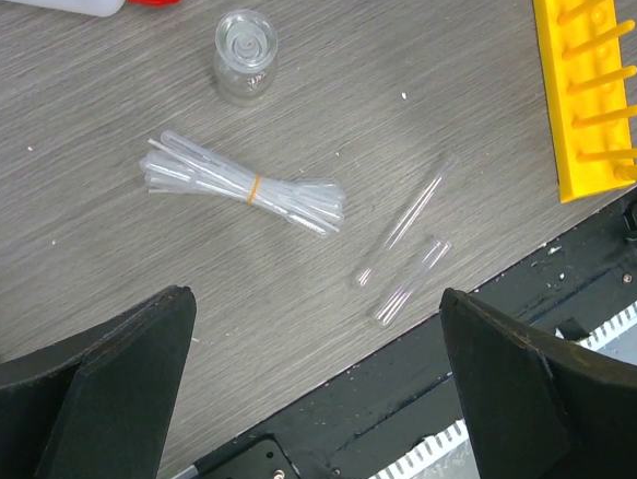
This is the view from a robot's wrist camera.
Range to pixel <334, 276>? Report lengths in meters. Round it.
Depth: 0.38 m.

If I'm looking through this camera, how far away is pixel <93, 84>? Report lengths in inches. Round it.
About 13 in.

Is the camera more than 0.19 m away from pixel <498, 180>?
yes

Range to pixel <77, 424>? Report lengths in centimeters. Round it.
The depth is 8 cm.

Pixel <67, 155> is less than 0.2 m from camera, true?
no

